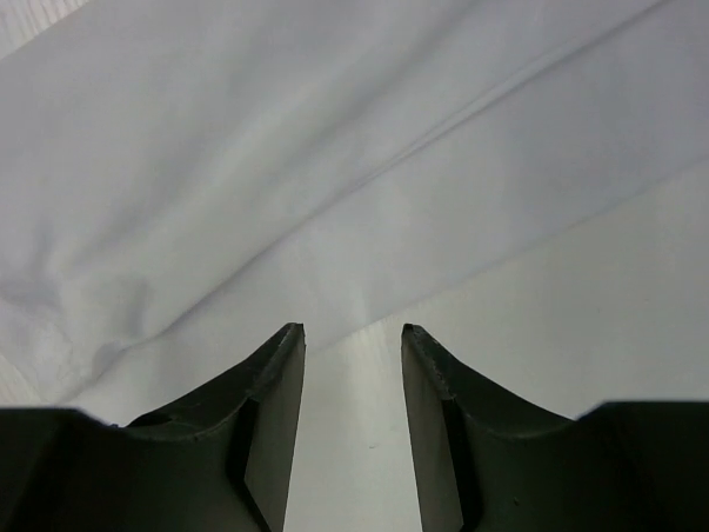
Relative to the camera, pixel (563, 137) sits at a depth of 8.1 in.
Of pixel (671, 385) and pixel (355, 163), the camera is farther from pixel (671, 385).
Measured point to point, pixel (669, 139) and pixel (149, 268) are 9.6 in apart.
